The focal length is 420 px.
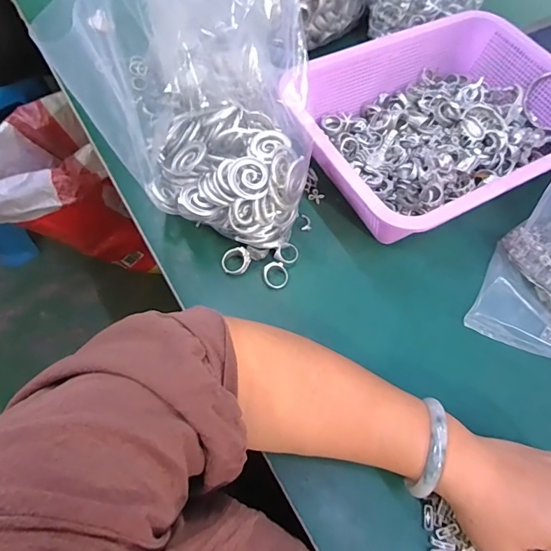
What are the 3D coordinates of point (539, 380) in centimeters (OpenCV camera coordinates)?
(23.3, 9.2, 37.0)

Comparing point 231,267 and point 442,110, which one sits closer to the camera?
point 231,267

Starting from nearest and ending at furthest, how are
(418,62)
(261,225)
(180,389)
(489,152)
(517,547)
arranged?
(180,389)
(517,547)
(261,225)
(489,152)
(418,62)

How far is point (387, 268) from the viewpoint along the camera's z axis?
41.7 centimetres

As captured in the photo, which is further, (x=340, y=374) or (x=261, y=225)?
(x=261, y=225)

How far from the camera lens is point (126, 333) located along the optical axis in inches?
10.70

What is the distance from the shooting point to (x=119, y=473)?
0.19 m

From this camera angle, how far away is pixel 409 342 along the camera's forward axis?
0.39 metres

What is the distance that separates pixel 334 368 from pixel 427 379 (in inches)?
4.80

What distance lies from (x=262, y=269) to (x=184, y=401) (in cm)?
19.1

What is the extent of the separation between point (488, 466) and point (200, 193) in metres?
0.31

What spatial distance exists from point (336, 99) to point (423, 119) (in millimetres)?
100

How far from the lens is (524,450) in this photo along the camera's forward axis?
0.29 m

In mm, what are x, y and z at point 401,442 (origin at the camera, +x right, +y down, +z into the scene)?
(84, 113, 282)

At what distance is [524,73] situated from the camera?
1.578 feet

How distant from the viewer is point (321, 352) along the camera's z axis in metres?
0.31

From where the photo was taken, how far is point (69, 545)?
0.495 ft

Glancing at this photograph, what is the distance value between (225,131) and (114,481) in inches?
12.43

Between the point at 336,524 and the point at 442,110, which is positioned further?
the point at 442,110

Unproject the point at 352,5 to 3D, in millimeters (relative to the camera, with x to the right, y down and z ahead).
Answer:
(96, -337, 524)

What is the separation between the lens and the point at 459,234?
0.43m

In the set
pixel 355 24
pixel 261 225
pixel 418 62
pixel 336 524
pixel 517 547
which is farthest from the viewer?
pixel 355 24

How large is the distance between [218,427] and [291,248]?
8.25 inches
